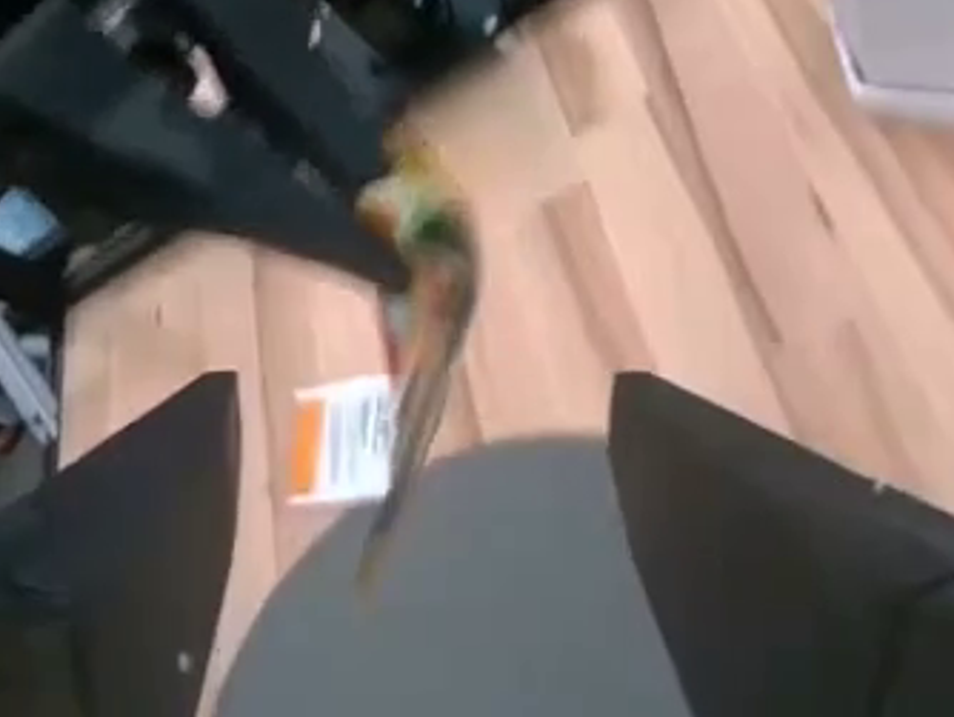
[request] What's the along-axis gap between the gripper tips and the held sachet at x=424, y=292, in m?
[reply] 0.048 meters
